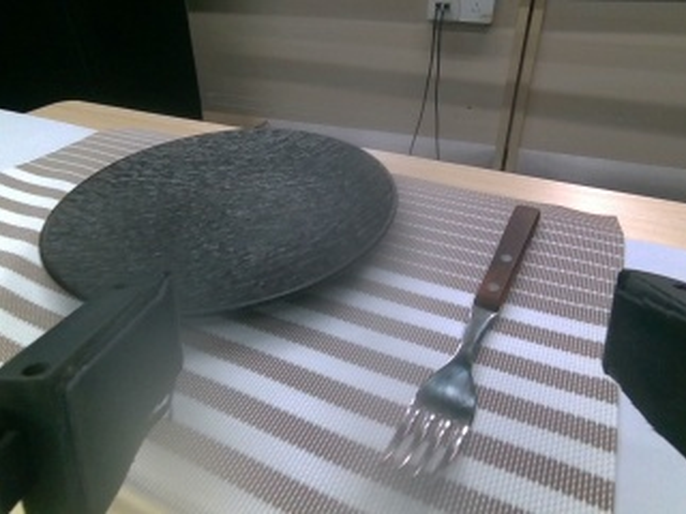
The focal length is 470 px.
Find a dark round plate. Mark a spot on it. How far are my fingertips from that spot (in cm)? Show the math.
Where the fingertips would meet: pixel (385, 283), depth ≈ 11.2 cm
Dark round plate: pixel (217, 215), depth ≈ 29.7 cm
Forward = object depth - fingertip depth = 29.7 - 11.2 = 18.5 cm
Right of the fingertips ≈ -9.2 cm
Down from the fingertips ≈ -3.3 cm
Total distance = √(forward² + right² + down²) = √(18.5² + (-9.2)² + (-3.3)²) = 20.9 cm
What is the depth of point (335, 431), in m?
0.18
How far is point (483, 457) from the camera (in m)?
0.17
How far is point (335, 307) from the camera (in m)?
0.23
